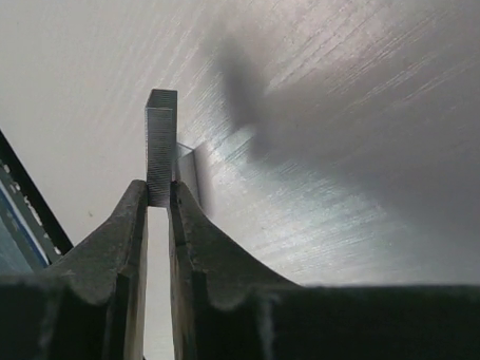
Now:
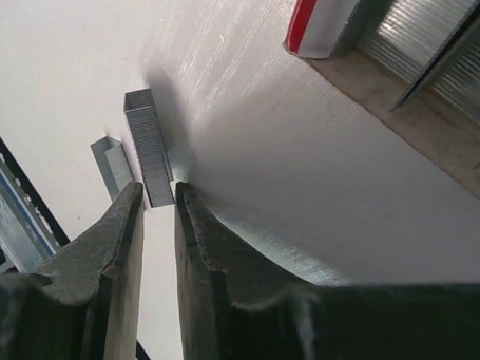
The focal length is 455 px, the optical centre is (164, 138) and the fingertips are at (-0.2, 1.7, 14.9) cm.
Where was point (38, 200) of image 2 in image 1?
[31, 189]
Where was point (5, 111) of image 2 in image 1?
[8, 95]
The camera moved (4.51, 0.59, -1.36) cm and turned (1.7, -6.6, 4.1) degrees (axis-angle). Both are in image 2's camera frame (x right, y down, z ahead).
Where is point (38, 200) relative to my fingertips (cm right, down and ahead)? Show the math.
Match in image 1: (31, 189)
Lens distortion: small
With the camera's turn undone = (31, 189) rotated by (-1.7, 6.6, -4.1) degrees = (90, 209)
Shift in x = 90 − 38 = 52 px
Pixels from centre = 90 − 164 = -74 px
Depth = (focal length × move right − pixels from centre × move ahead) / shift = (455 × 4.51 − (-74) × (-1.36)) / 52 = (2052.05 − 100.64) / 52 = 1951.41 / 52 = 37.5 cm
Right of the camera = (x − centre x) × depth / focal length = (38 − 164) × 37.5 / 455 = -10.4 cm
Down from the camera = (y − centre y) × depth / focal length = (200 − 138) × 37.5 / 455 = 5.1 cm
From the fingertips = (right, down, depth) − fingertips = (-10.4, 5.1, 37.5) − (-0.2, 1.7, 14.9) = (-10.2, 3.4, 22.6) cm
Is that point where the fingertips would close? no
